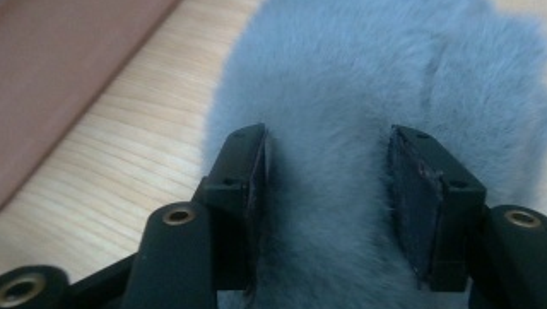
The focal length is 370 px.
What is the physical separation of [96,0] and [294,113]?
0.142m

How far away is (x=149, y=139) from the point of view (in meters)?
0.196

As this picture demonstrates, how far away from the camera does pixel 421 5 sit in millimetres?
142

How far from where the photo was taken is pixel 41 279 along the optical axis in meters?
0.058

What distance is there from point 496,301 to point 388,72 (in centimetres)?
8.2

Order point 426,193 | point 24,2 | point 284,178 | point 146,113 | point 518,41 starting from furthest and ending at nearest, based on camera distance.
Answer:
point 146,113
point 24,2
point 518,41
point 284,178
point 426,193

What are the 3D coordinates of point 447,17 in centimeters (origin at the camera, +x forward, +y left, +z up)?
(14.0, -6.8, 5.3)

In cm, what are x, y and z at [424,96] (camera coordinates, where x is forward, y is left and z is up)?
(12.1, -5.1, 1.9)

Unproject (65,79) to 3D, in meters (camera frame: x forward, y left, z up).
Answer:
(0.195, 0.107, 0.039)

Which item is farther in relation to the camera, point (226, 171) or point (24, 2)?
point (24, 2)

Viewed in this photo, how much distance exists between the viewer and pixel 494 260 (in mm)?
61

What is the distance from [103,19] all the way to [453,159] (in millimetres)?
193

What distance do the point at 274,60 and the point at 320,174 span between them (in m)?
0.050

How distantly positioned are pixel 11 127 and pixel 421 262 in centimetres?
19.0

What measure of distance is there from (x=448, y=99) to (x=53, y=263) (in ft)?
0.584

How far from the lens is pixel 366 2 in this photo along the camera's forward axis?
0.143 metres

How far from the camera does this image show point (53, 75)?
0.189m

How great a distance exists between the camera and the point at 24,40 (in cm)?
16.9

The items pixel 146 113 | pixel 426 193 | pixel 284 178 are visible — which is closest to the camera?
pixel 426 193

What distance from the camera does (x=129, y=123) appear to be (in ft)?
0.669

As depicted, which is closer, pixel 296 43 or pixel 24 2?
pixel 296 43

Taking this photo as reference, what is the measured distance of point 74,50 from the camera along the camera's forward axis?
193 millimetres

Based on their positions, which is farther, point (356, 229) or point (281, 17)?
point (281, 17)
